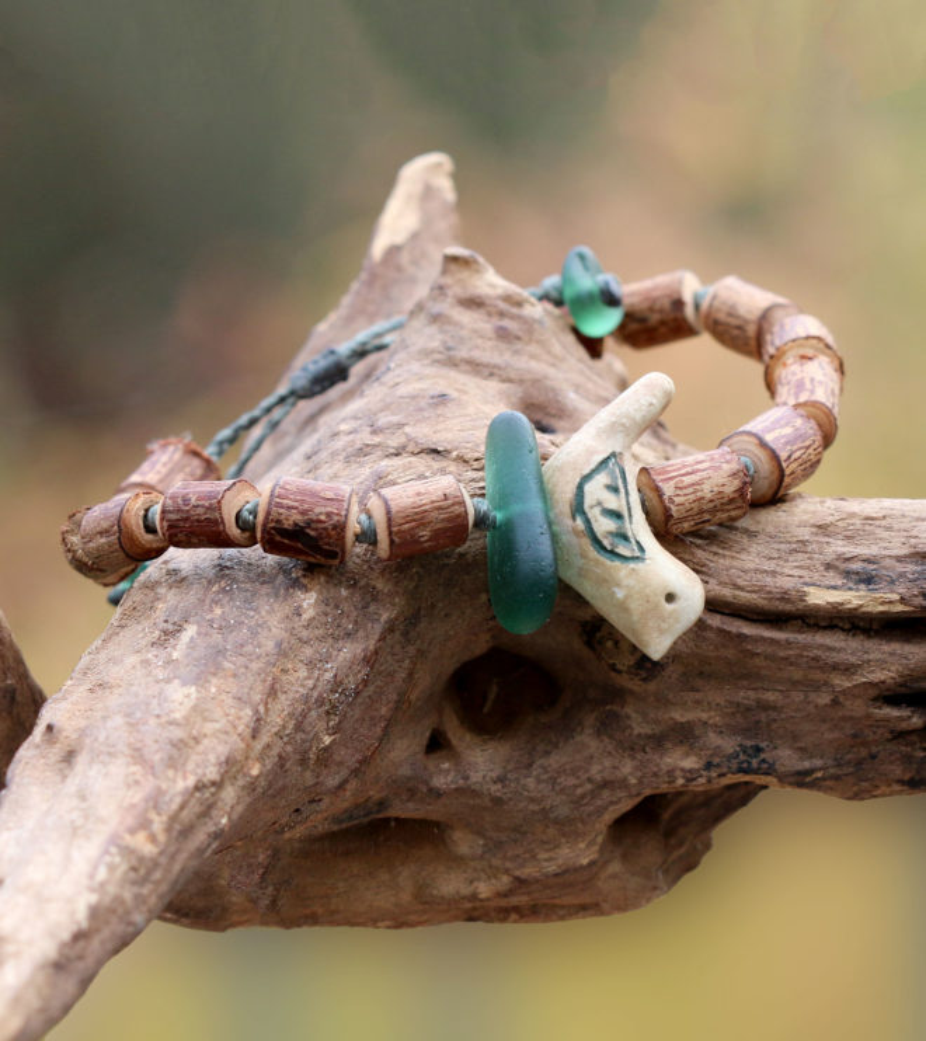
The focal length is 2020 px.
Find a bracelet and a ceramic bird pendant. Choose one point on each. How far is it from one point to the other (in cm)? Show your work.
Bracelet: at (522, 494), depth ≈ 18.2 cm
Ceramic bird pendant: at (619, 526), depth ≈ 18.3 cm
Difference across the image ≈ 0.9 cm
Depth difference = 18.3 - 18.2 = 0.1 cm
Total distance = sqrt(difference across the image^2 + depth difference^2) = sqrt(0.9^2 + 0.1^2) = 0.9 cm
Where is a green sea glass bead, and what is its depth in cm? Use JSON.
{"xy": [517, 525], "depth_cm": 18.1}
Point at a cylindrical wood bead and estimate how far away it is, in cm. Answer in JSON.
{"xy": [695, 491], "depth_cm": 18.8}
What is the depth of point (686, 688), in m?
0.20
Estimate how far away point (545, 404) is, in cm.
21.3
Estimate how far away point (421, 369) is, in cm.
21.3
